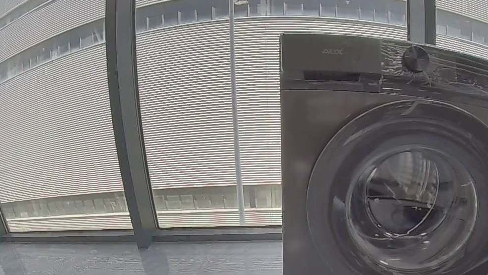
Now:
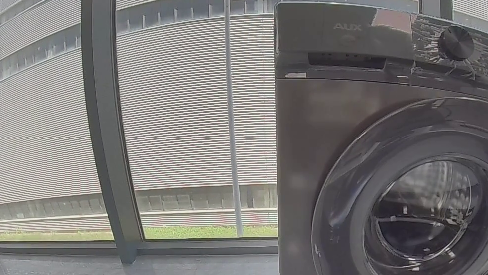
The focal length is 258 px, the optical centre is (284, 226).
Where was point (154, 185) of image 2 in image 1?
[168, 178]
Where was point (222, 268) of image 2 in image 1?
[230, 252]
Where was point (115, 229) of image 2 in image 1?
[133, 215]
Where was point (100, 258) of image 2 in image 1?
[117, 245]
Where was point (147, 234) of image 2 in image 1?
[161, 223]
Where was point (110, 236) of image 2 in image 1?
[127, 224]
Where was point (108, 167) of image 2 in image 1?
[129, 159]
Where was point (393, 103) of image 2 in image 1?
[367, 107]
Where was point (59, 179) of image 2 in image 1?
[78, 172]
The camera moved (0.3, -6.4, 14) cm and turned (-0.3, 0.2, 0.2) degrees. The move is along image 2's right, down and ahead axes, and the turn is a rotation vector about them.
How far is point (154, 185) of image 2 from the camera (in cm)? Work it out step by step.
Same point in image 1: (168, 178)
Lens distortion: too large to triangulate
Depth by eye ≈ 120.1 cm
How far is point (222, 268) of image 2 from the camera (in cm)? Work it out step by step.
Same point in image 1: (230, 252)
Lens distortion: small
Without the rotation = (230, 252) rotated by (0.3, -0.2, -0.2) degrees = (229, 251)
Disparity in y = 251 - 268 = -17 px
Pixels from centre = 251 - 226 = 25 px
Depth = (focal length × move down - pixels from centre × move ahead) / disparity = (258 × (-6.4) - 25 × 14) / (-17) = (-1651.2 - 350) / (-17) = -2001.2 / (-17) = 117.7 cm
